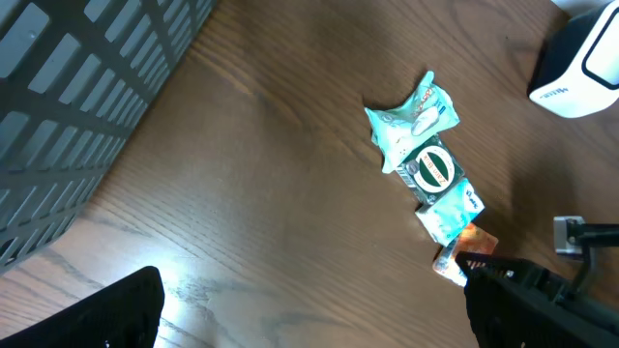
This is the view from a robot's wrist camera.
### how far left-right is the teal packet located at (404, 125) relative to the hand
About 4.1in right, I think.

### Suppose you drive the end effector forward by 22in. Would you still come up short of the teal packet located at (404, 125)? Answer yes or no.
no

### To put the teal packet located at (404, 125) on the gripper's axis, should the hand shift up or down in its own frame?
Go down.

